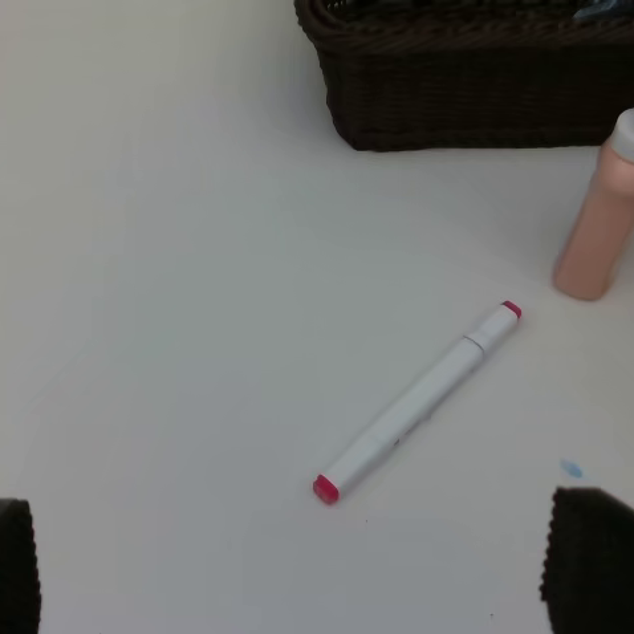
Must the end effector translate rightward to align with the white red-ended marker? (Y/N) Y.
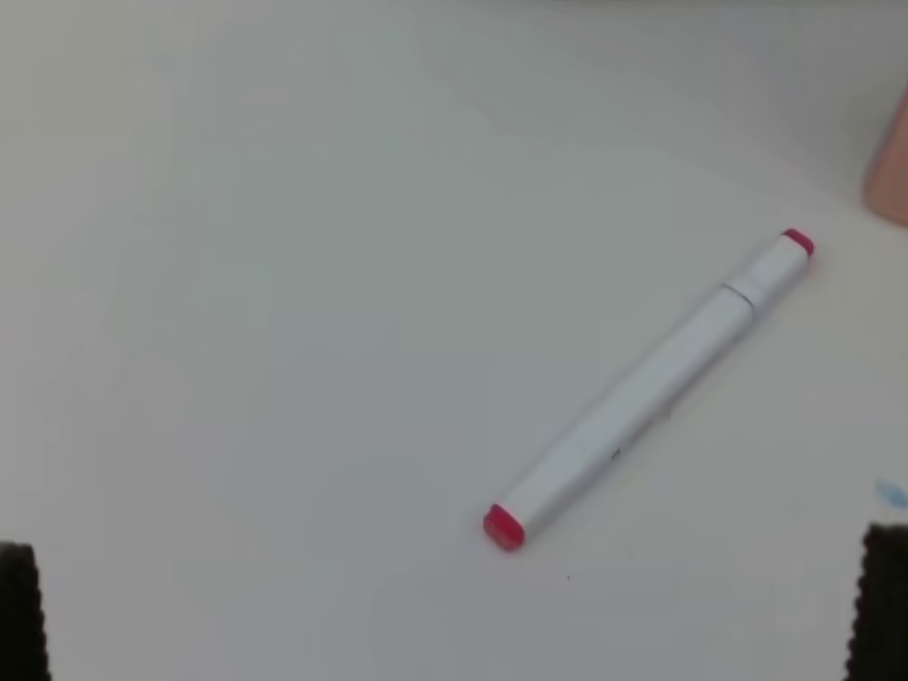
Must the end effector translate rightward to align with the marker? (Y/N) Y.
